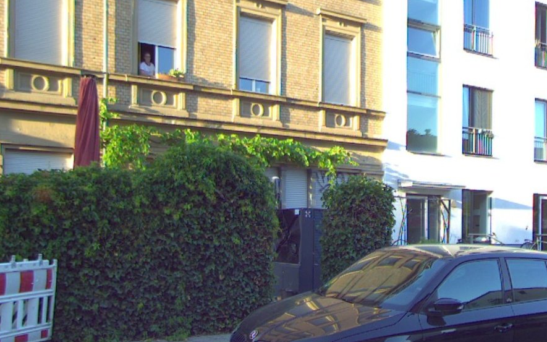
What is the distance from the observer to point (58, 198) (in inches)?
304

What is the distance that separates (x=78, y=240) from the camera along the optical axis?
783cm

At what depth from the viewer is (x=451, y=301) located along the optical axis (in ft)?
16.4

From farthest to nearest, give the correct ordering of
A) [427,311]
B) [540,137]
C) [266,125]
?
1. [540,137]
2. [266,125]
3. [427,311]

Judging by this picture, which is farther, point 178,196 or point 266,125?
point 266,125

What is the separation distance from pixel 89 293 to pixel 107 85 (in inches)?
333

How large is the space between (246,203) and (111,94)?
23.8 ft

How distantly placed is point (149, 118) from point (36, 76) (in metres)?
2.82

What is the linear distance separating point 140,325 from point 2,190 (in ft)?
7.99

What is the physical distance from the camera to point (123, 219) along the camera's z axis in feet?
26.7

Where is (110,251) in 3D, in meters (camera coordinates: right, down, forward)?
(-2.16, 1.03, 8.03)

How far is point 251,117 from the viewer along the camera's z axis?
17264 millimetres

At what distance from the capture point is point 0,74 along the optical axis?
14.1 meters

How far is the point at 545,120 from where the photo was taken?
950 inches

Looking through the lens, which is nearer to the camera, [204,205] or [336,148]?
[204,205]

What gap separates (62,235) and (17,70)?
792 cm

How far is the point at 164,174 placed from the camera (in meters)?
8.49

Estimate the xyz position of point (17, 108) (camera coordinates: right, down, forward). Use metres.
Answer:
(-5.88, -1.36, 14.18)

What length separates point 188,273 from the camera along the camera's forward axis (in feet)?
27.9

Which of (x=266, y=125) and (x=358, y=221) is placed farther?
(x=266, y=125)

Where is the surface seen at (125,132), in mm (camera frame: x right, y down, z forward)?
(-3586, -891, 14929)

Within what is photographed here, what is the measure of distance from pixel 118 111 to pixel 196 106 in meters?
2.18

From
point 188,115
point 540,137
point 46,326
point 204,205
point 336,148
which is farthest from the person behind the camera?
point 540,137
